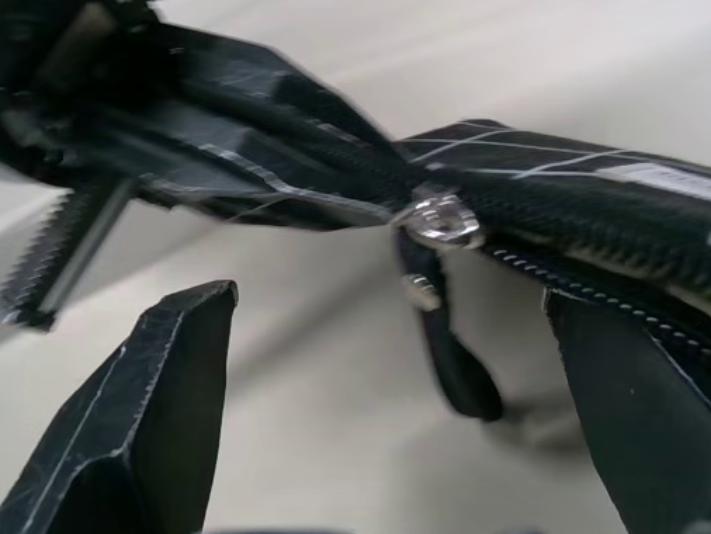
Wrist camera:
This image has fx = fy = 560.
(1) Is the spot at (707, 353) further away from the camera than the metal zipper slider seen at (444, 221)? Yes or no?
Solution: no
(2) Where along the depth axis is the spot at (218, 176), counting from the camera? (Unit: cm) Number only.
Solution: 9.7
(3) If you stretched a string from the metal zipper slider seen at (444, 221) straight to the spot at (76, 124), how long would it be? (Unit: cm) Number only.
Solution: 7.7
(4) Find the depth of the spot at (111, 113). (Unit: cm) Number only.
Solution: 10.9
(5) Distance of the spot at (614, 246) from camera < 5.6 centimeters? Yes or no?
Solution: no
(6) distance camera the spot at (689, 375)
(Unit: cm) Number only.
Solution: 6.5
